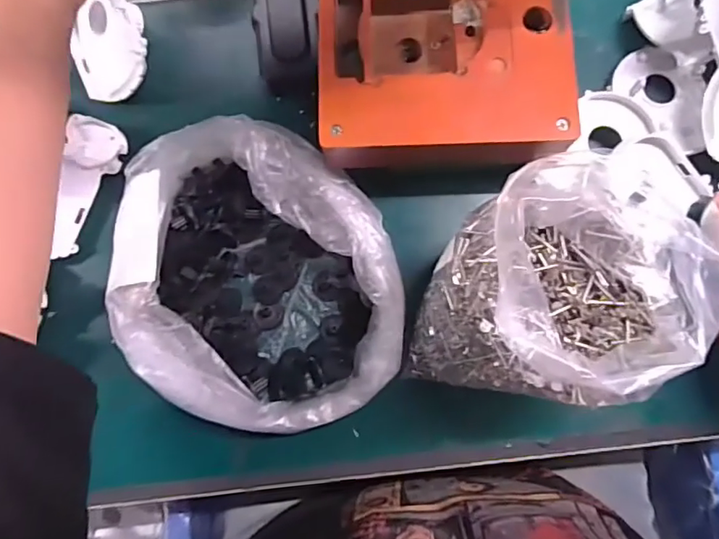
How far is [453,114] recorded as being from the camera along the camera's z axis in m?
0.314

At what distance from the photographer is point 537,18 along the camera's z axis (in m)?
0.300

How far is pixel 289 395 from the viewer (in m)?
0.348

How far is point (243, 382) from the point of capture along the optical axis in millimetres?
343

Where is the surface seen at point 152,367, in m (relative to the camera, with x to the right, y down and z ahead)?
(-0.123, 0.056, 0.339)

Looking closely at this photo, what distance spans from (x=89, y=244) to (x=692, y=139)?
0.415 m

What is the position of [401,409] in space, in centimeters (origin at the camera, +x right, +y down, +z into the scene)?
(2.8, 8.7, 35.4)

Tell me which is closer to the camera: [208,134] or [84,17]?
[208,134]

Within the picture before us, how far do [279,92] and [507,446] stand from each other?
11.18 inches

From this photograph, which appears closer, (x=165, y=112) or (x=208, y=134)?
(x=208, y=134)

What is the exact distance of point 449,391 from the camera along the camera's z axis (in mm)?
345

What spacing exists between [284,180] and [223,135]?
0.046m

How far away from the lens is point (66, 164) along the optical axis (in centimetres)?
36.5

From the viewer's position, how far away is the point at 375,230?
0.326m

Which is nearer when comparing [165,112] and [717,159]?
[717,159]

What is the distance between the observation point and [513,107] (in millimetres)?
305

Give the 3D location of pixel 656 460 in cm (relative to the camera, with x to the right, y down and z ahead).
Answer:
(30.2, 19.0, 55.0)

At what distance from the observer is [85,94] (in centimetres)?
38.0

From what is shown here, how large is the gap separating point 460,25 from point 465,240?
0.147m

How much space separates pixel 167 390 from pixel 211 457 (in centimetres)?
5.0

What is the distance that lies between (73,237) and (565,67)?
33.4 cm
